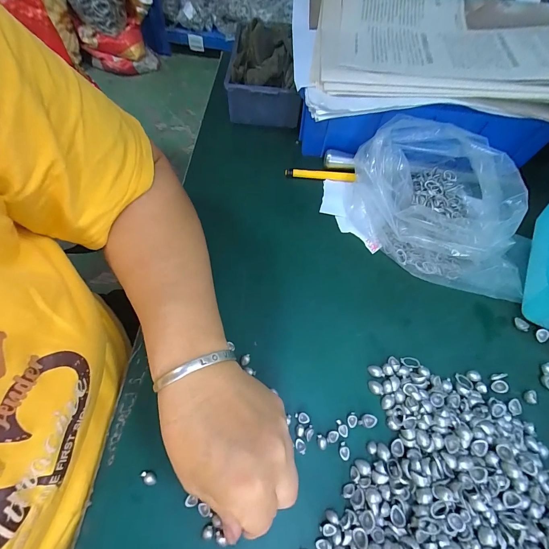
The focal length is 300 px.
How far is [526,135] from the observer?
1.056ft

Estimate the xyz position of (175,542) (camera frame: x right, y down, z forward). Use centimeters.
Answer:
(-6.8, 18.5, 20.5)

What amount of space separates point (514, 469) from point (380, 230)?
226 millimetres

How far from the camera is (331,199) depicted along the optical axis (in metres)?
0.345

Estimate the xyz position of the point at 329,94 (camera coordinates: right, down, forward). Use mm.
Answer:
(51, -167, 277)

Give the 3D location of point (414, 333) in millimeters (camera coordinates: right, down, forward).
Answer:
(134, 56, 287)

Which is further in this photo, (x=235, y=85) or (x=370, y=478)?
(x=235, y=85)

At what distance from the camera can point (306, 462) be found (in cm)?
22.9

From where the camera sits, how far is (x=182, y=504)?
21.2 cm

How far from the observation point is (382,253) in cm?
31.7

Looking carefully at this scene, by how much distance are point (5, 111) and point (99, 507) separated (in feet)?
0.828

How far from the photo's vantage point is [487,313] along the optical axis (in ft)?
0.969

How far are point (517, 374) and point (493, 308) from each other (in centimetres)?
6.3

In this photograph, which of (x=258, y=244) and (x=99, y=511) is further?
(x=258, y=244)

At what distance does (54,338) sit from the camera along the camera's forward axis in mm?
176

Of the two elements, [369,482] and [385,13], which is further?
[385,13]

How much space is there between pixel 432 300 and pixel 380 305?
5.5 cm

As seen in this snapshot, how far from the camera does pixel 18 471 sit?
16.7 cm

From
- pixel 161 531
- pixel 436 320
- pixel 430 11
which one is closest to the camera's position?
pixel 161 531

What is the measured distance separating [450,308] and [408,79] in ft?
0.719

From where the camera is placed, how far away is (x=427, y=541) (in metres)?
0.204

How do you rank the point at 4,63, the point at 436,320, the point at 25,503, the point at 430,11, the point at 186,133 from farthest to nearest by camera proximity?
the point at 186,133 → the point at 430,11 → the point at 436,320 → the point at 25,503 → the point at 4,63

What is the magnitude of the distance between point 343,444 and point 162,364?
0.504 feet
